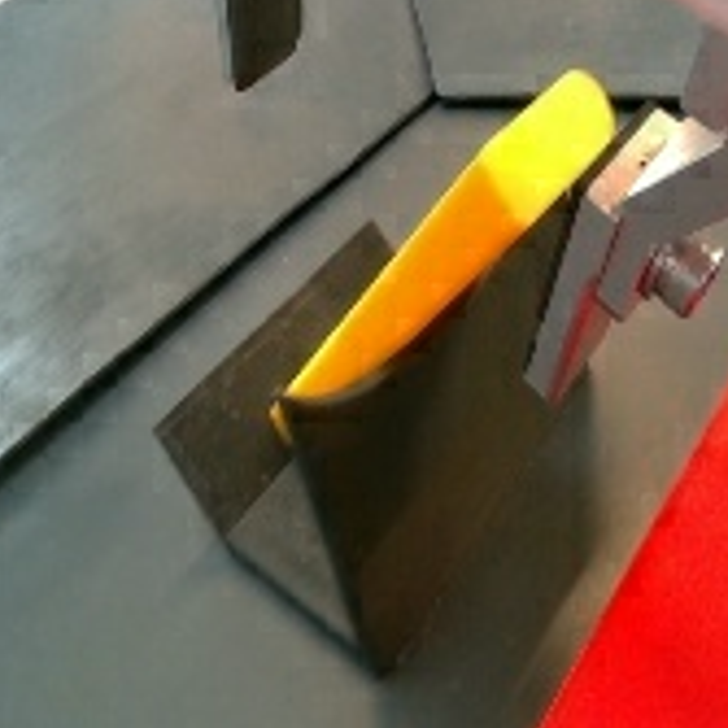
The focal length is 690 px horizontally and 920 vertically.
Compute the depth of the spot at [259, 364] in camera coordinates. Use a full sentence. The distance from the camera to the spot at [259, 364] is 269mm.
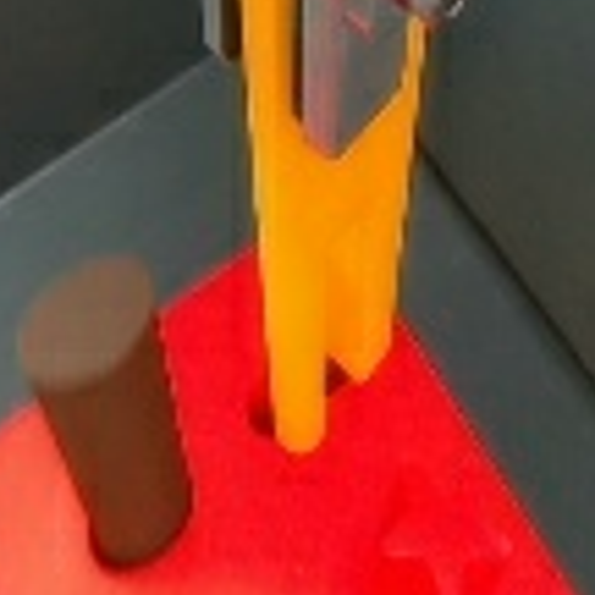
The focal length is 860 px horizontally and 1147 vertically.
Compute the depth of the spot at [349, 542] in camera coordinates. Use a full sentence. The distance from the camera to the spot at [349, 542] is 293mm.
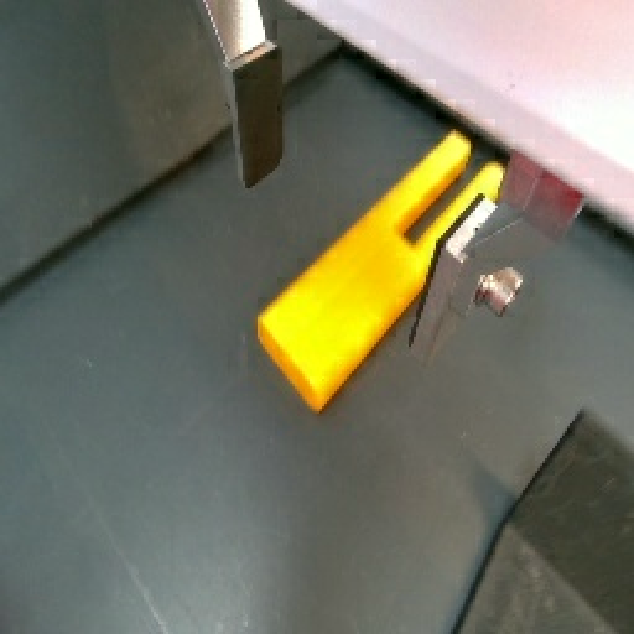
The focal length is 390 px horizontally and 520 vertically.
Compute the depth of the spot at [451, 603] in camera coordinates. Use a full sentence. The distance from the camera to the spot at [451, 603] is 136mm.
